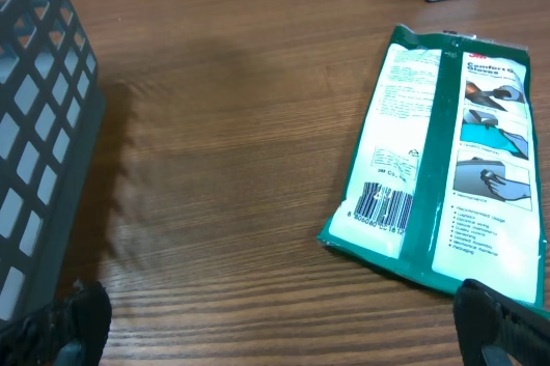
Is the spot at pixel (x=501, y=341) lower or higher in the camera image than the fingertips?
Lower.
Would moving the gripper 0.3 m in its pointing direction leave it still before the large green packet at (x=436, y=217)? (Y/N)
N.
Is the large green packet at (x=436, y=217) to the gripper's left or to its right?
Right.
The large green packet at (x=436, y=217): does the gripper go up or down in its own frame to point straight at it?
Down.
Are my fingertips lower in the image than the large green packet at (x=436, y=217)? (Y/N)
Y.
